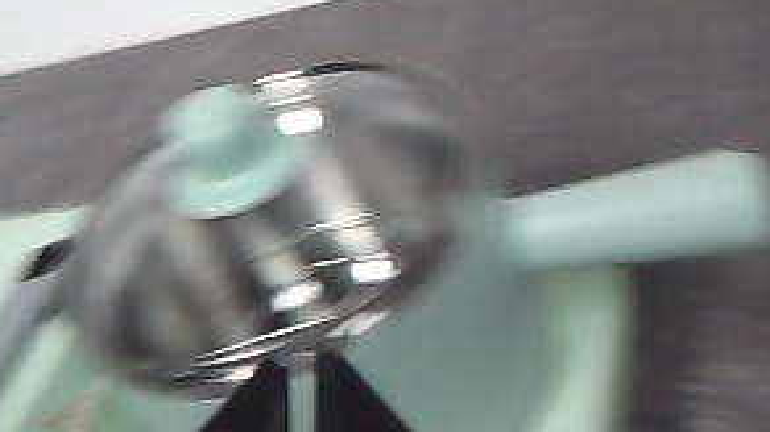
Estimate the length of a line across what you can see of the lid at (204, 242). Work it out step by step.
Actual size ≈ 14.8 cm
Opposite edges: (66, 300), (460, 137)
Size in pixels = √((460 − 66)² + (300 − 137)²) = 426 px
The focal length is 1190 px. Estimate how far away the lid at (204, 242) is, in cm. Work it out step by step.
Depth = focal length × actual size ÷ size in pixels = 1190 × 14.8 ÷ 426 = 41.3 cm
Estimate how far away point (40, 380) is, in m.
0.458
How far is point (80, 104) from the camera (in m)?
0.906
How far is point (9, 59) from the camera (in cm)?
101.3
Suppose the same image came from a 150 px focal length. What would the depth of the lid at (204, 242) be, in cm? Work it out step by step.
Depth = focal length × actual size ÷ size in pixels = 150 × 14.8 ÷ 426 = 5.2 cm
